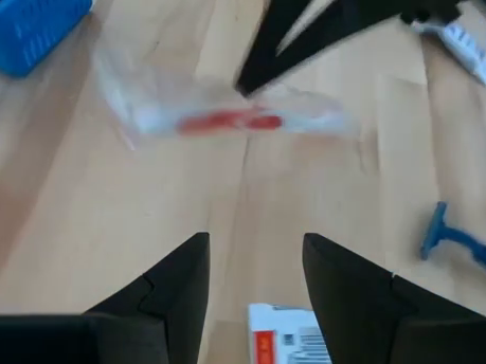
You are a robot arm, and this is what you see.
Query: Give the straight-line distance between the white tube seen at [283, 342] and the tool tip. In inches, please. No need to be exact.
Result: Roughly 3 in.
